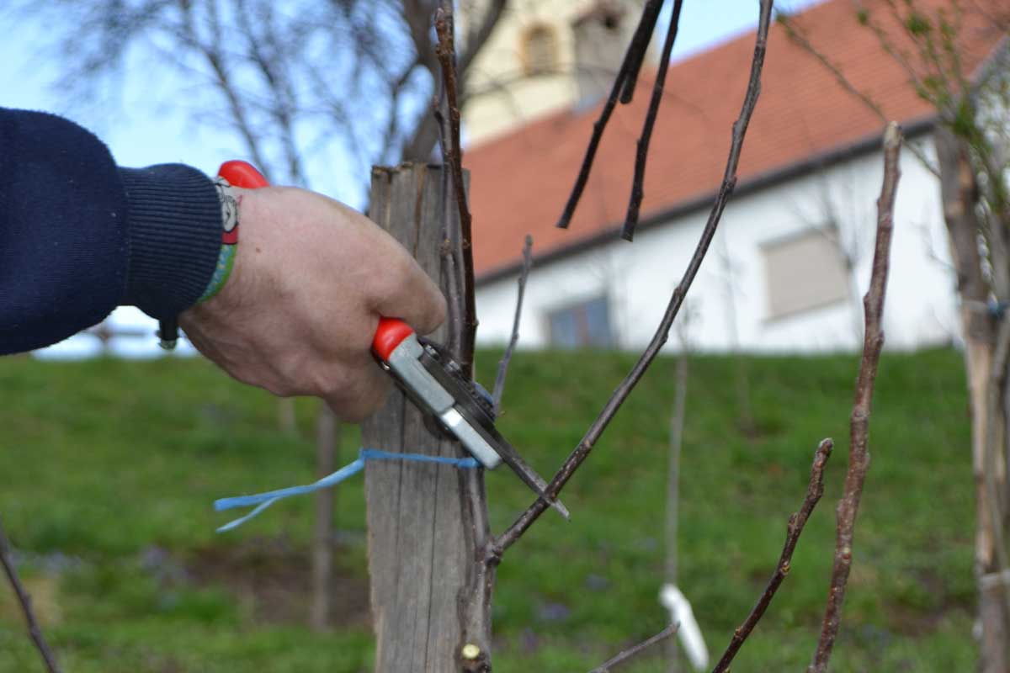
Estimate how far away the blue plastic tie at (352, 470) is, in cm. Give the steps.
Edges: (216, 528), (476, 461)
Actual size ≈ 13.7 cm
Size in pixels = √((476 - 216)² + (528 - 461)²) = 268 px
Focal length ≈ 2440 px
Distance = focal length × actual size / size in pixels = 2440 × 13.7 / 268 = 124.7 cm
